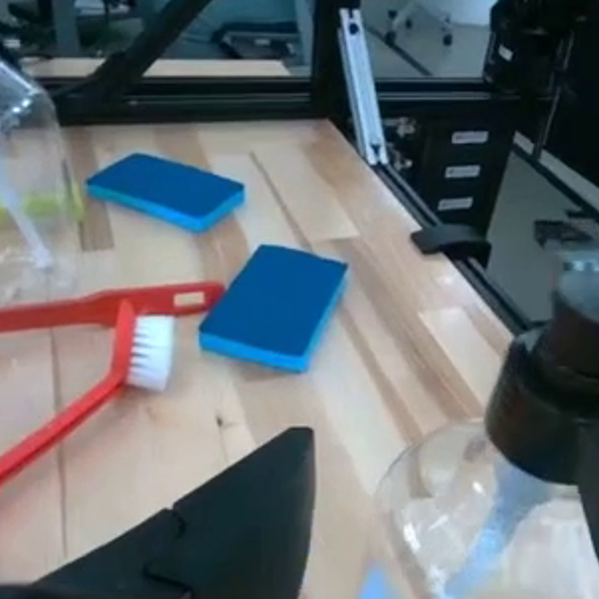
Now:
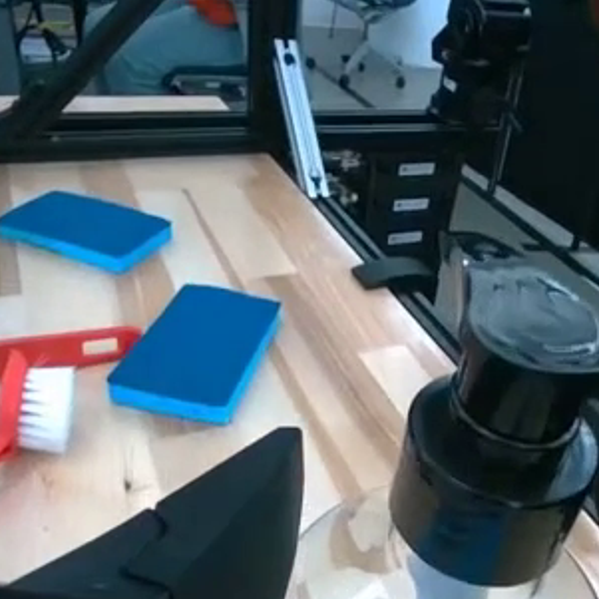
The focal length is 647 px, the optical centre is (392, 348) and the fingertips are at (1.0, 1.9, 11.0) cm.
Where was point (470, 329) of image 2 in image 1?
[558, 296]
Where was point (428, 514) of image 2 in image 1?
[518, 429]
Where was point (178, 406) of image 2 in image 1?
[260, 355]
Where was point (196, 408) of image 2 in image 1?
[276, 357]
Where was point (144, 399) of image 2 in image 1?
[230, 346]
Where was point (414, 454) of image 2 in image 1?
[509, 384]
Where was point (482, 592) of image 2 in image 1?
[550, 492]
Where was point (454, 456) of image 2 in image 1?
[541, 385]
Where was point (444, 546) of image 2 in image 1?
[529, 453]
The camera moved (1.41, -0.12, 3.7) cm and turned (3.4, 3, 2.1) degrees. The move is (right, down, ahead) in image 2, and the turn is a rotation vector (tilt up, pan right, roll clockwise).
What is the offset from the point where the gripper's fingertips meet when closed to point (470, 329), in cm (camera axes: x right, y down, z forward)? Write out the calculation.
Match in image 1: (558, 296)
Lens distortion: small
Without the rotation = (558, 296) rotated by (-3.4, -3, -2.1) degrees = (521, 330)
Disparity in x = 521 − 470 = 51 px
Pixels from centre = 521 − 392 = 129 px
Depth = (focal length × move right − pixels from centre × move ahead) ÷ disparity = (647 × 1.41 − 129 × 3.7) ÷ 51 = (912.27 − 477.3) ÷ 51 = 434.97 ÷ 51 = 8.5 cm
Right of the camera = (x − centre x) × depth ÷ focal length = (470 − 392) × 8.5 ÷ 647 = 1.0 cm
Down from the camera = (y − centre y) × depth ÷ focal length = (329 − 348) × 8.5 ÷ 647 = -0.2 cm
From the fingertips = (right, down, depth) − fingertips = (1.0, -0.2, 8.5) − (1.0, 1.9, 11.0) = (0.0, -2.1, -2.5) cm
Between the fingers? no
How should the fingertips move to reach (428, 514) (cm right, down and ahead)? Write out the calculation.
Match in image 1: (518, 429)
Lens distortion: small
Without the rotation = (518, 429) rotated by (-3.4, -3, -2.1) degrees = (488, 463)
Disparity in x = 488 − 428 = 60 px
Pixels from centre = 488 − 392 = 96 px
Depth = (focal length × move right − pixels from centre × move ahead) ÷ disparity = (647 × 1.41 − 96 × 3.7) ÷ 60 = (912.27 − 355.2) ÷ 60 = 557.07 ÷ 60 = 9.3 cm
Right of the camera = (x − centre x) × depth ÷ focal length = (428 − 392) × 9.3 ÷ 647 = 0.5 cm
Down from the camera = (y − centre y) × depth ÷ focal length = (514 − 348) × 9.3 ÷ 647 = 2.4 cm
From the fingertips = (right, down, depth) − fingertips = (0.5, 2.4, 9.3) − (1.0, 1.9, 11.0) = (-0.5, 0.5, -1.7) cm
Between the fingers? yes
